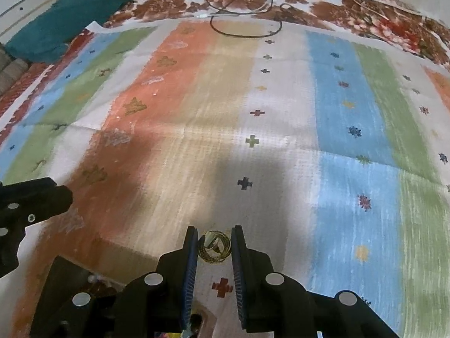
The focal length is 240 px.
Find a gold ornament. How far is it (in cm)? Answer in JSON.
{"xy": [215, 248], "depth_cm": 12.1}
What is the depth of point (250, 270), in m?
0.086
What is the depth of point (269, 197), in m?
0.247
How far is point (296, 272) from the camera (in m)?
0.200
